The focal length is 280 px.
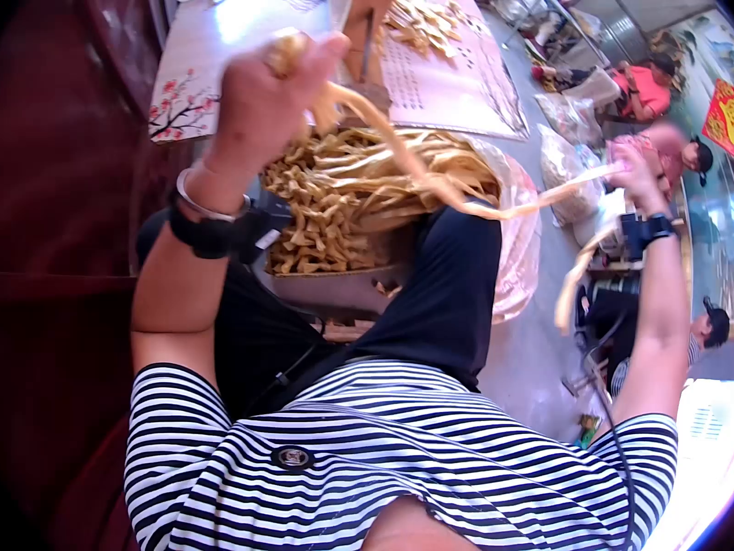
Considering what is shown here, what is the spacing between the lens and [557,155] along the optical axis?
1086mm

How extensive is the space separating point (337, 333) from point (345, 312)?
0.984 feet

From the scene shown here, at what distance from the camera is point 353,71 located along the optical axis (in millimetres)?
278

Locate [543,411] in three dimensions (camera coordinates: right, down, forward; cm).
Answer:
(89.7, 71.7, 111.3)

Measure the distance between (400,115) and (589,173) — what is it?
1.147 ft

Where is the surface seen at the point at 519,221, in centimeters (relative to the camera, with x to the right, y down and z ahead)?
(31.3, -10.6, 51.1)

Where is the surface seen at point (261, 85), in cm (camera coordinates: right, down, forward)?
(-6.3, -11.1, 12.9)

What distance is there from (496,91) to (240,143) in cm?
47.2

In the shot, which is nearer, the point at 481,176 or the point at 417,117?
the point at 417,117

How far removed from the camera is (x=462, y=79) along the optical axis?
0.37 m

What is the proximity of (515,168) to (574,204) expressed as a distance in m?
0.89

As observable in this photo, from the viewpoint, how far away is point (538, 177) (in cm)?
117.2

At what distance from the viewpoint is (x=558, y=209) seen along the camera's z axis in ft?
3.76

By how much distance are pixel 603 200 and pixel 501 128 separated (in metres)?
1.20

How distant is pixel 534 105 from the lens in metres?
1.22

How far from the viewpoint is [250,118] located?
14.1 cm

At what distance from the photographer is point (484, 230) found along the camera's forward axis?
0.41 meters

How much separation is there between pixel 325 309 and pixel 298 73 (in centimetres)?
69.7

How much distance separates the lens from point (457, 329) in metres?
0.40
